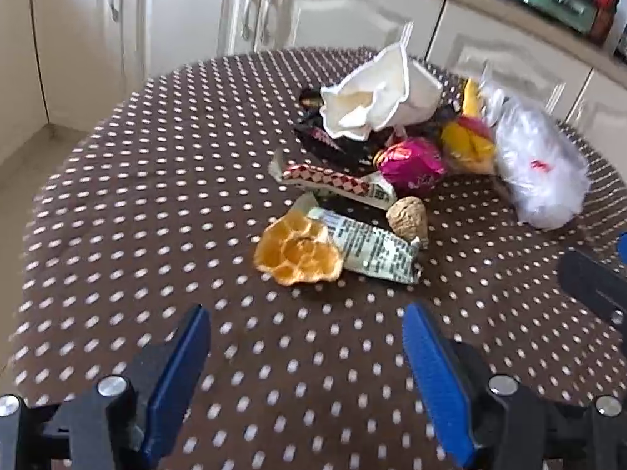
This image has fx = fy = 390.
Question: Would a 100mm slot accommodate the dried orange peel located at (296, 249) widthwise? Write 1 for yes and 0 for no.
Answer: 1

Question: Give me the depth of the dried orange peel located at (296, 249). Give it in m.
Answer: 0.187m

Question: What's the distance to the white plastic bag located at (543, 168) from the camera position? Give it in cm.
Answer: 23.9cm

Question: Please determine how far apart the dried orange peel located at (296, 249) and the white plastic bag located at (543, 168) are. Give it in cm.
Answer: 19.1cm

